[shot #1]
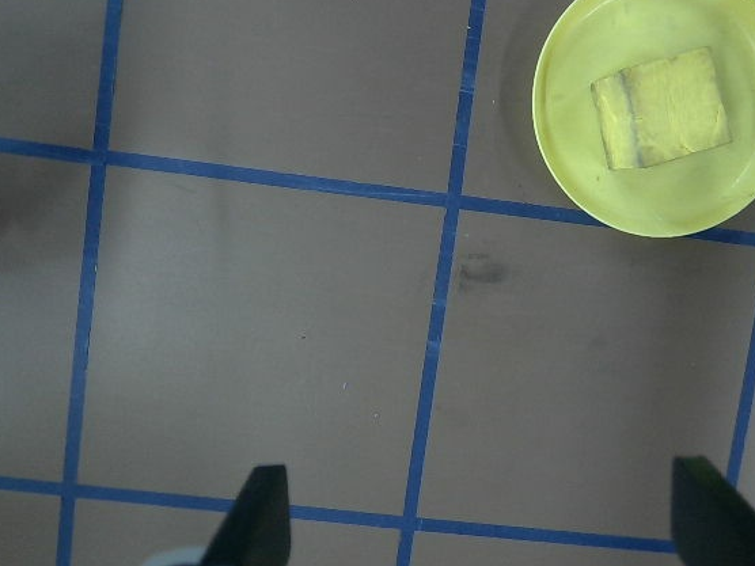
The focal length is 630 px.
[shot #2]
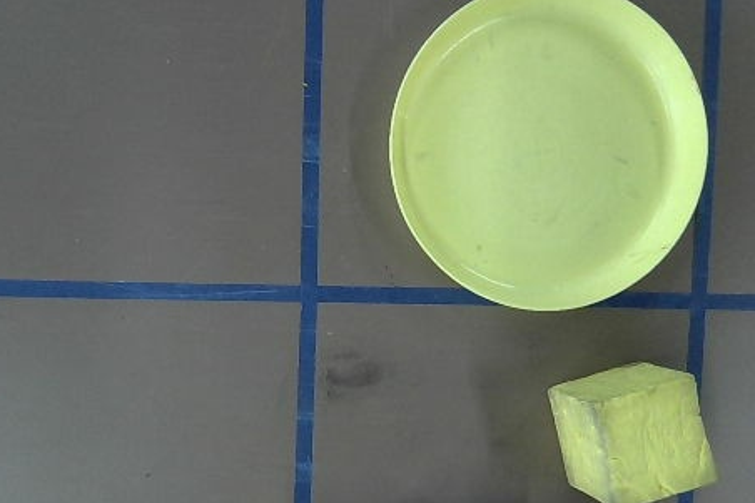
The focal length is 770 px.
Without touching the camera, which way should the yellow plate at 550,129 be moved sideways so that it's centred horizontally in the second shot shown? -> left
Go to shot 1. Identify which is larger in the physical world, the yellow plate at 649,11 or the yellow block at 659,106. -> yellow plate
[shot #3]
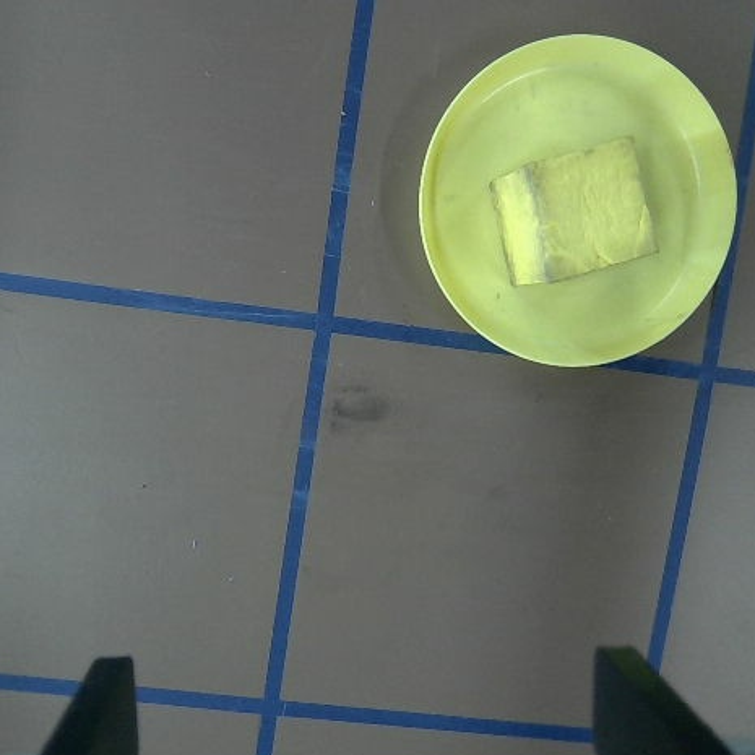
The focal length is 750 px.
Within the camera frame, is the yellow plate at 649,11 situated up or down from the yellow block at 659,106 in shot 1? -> up
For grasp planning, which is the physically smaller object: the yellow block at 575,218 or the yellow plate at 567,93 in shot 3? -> yellow block
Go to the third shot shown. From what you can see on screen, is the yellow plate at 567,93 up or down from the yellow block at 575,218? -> up
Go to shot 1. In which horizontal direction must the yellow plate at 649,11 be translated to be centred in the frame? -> left
